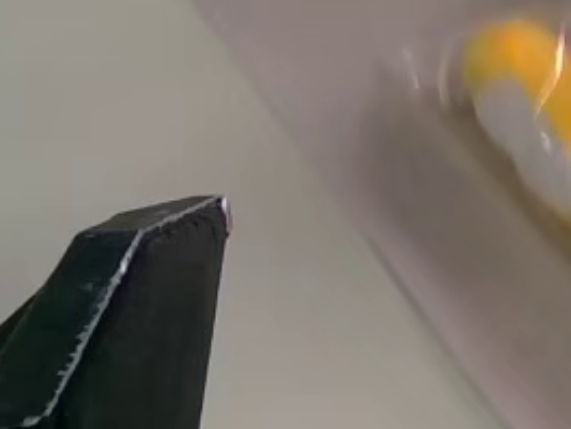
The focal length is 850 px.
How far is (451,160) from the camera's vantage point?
318 mm

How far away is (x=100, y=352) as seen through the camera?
2.71 inches

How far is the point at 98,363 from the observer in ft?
0.224

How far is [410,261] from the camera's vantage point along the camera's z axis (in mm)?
286

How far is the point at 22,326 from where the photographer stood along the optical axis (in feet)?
0.232

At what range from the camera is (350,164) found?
0.986ft

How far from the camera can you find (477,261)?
11.65 inches

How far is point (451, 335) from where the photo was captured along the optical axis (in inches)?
10.85
